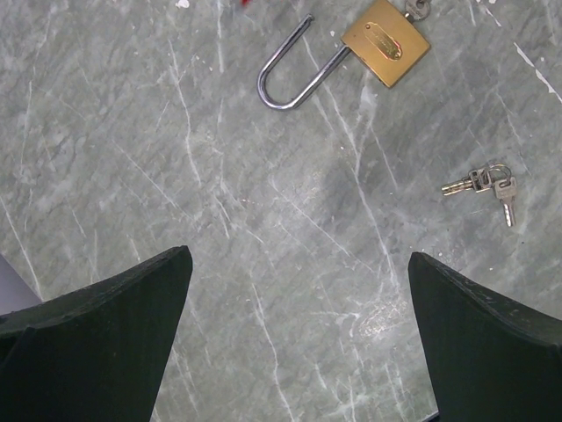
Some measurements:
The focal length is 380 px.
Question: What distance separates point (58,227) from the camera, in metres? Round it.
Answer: ~0.41 metres

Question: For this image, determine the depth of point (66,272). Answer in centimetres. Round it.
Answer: ~42 centimetres

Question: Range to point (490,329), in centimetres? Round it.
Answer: ~8 centimetres

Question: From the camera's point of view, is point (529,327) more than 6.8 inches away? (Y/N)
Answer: N

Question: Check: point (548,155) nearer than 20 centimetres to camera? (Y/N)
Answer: N

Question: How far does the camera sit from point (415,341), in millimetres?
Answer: ~336 millimetres

